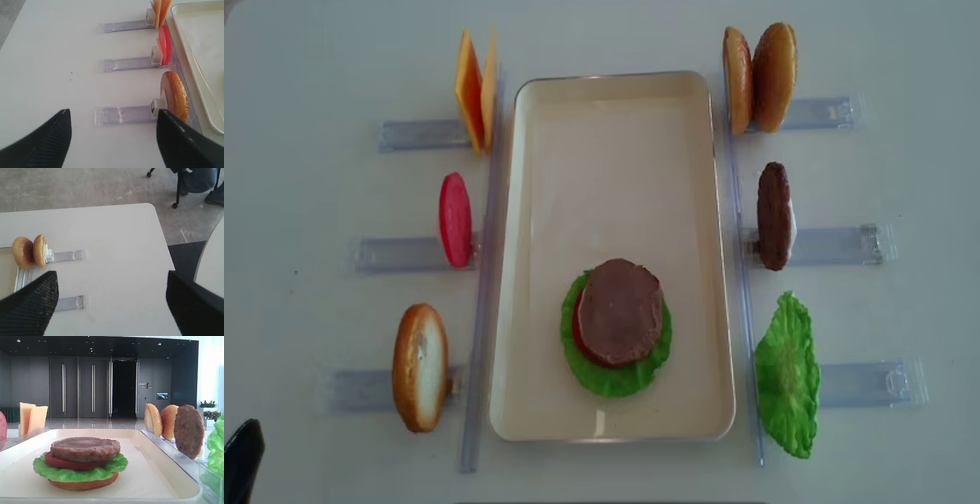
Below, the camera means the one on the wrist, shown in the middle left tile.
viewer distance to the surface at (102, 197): 1.77 m
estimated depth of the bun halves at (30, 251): 0.48 m
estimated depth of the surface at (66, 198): 1.73 m
